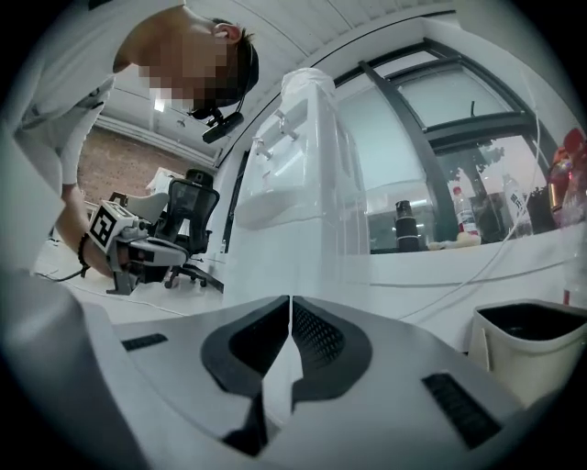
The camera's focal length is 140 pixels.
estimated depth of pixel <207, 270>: 164.5 centimetres
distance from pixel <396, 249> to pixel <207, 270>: 202.8 centimetres
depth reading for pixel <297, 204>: 21.1 centimetres
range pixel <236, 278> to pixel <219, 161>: 367.1 centimetres
